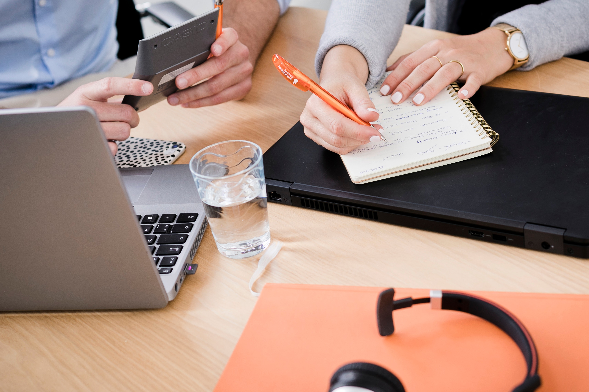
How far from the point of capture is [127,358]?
0.58 metres

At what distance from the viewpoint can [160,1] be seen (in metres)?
2.32

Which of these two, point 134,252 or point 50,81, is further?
point 50,81

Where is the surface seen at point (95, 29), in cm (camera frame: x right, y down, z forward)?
(-53, -44, 151)

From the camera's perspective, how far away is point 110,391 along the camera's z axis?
0.55 meters

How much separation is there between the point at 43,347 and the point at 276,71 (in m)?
0.67

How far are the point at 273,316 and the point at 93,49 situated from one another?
1.21 meters

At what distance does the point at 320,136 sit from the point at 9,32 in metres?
0.95

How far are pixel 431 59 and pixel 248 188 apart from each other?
0.39m

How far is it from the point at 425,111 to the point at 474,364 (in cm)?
42

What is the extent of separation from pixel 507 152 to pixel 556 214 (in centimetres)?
13

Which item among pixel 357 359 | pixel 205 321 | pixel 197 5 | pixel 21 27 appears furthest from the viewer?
pixel 197 5

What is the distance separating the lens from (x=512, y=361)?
1.56ft

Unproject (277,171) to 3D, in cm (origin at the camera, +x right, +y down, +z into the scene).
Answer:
(-2, -3, 76)

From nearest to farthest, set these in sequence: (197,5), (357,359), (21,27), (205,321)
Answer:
(357,359) → (205,321) → (21,27) → (197,5)

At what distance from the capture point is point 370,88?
0.90m

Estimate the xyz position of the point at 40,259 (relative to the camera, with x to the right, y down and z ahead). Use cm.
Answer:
(-26, 7, 59)

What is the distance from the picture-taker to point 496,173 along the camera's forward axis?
0.67 meters

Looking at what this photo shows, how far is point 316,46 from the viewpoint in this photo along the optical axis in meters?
1.15

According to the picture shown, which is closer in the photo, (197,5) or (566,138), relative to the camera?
(566,138)

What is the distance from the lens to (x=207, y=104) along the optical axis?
1.00m

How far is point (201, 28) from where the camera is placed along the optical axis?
2.88 feet

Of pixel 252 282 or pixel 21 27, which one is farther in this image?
pixel 21 27
